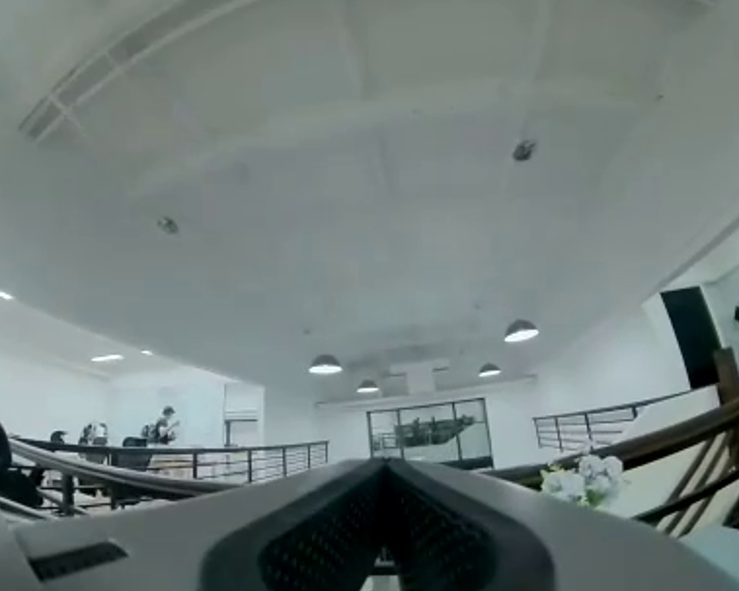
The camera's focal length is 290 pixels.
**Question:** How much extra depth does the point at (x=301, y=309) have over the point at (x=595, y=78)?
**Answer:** 294cm.

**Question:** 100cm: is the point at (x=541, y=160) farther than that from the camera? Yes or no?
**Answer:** Yes.

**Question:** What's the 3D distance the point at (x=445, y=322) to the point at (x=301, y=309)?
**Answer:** 259cm.

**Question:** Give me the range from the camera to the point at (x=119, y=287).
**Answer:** 276cm.

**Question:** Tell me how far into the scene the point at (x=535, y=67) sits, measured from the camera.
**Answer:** 184cm.

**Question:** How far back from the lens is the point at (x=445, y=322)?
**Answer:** 529cm.

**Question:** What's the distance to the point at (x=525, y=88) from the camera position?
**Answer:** 200cm.

